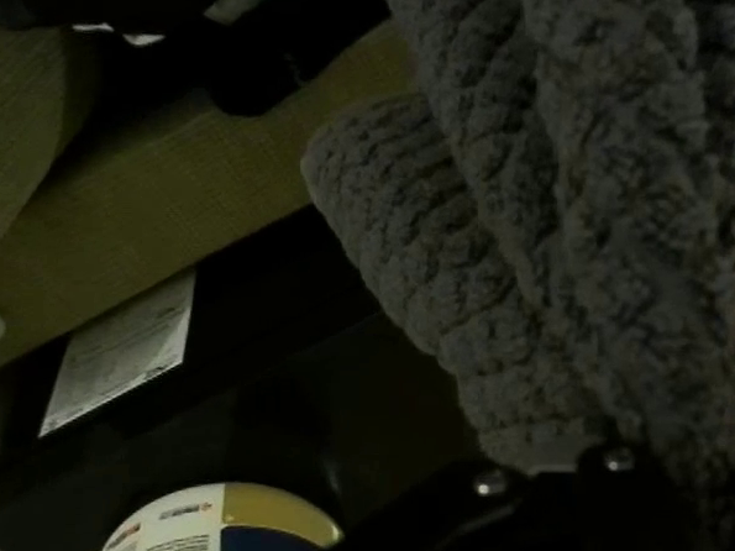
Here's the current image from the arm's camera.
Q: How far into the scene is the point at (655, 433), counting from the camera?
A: approx. 130 millimetres
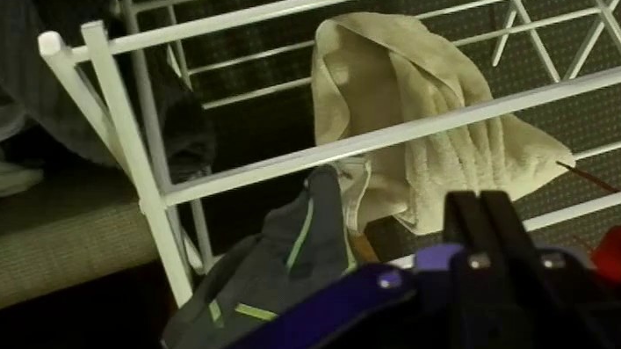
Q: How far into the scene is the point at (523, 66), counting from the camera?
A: approx. 1577 millimetres
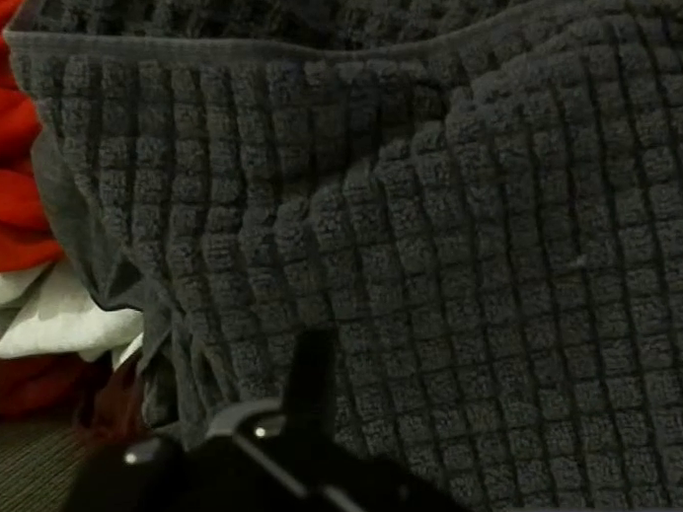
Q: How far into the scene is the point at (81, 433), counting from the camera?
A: approx. 484 millimetres
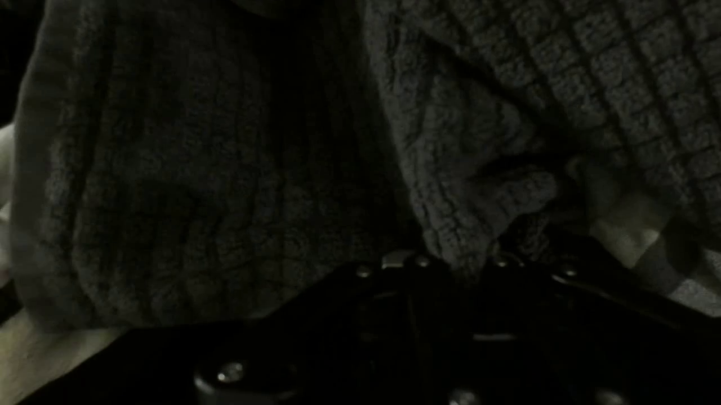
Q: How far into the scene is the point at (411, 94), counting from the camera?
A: approx. 141 millimetres
